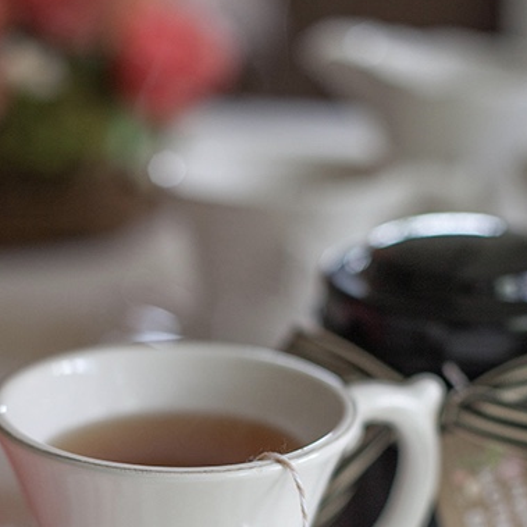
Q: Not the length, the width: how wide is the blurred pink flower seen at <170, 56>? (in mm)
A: ~54 mm
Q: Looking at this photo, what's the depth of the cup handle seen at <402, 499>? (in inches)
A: ~19.2 in
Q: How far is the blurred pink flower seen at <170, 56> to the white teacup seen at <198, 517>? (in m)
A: ~0.385 m
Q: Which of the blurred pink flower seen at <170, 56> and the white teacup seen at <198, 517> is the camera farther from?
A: the blurred pink flower
